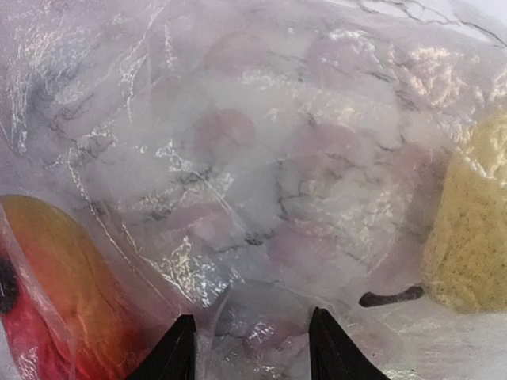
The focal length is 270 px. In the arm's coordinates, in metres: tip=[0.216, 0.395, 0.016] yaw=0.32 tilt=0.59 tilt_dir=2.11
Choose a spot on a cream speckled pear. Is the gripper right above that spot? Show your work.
Cream speckled pear: at (465, 252)
Spot straight below the gripper: (255, 319)
Gap right in the picture: about 0.091 m
Gap up in the picture: about 0.023 m
Picture right, in the arm's axes = (cos(yaw), sin(yaw)) = (cos(0.32), sin(0.32)) = (0.949, 0.315)
Picture up, in the arm's axes = (-sin(yaw), cos(yaw)) = (-0.315, 0.949)
Move = gap right * picture right + gap up * picture up = 0.091 * (0.949, 0.315) + 0.023 * (-0.315, 0.949) = (0.079, 0.050) m
New position = tip + move = (0.216, 0.395) + (0.079, 0.050) = (0.295, 0.445) m
Length of the move = sqrt(0.079^2 + 0.050^2) = 0.093 m
Lined up (within 0.02 m)? 0.093 >= 0.02, so no
